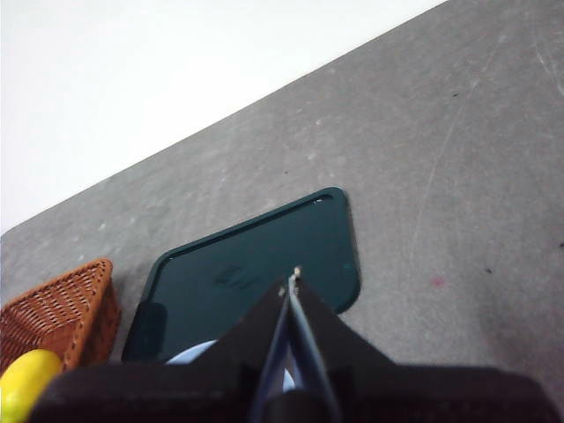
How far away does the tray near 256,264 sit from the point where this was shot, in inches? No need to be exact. Its depth is about 16 inches.
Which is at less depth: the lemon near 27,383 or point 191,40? The lemon near 27,383 is the nearer one.
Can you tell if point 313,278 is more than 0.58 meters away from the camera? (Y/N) N
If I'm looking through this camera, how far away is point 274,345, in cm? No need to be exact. 9 centimeters, roughly.
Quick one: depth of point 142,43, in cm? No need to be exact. Roughly 70 centimeters from the viewpoint.
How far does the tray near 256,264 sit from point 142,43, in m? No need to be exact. Just about 0.50 meters.
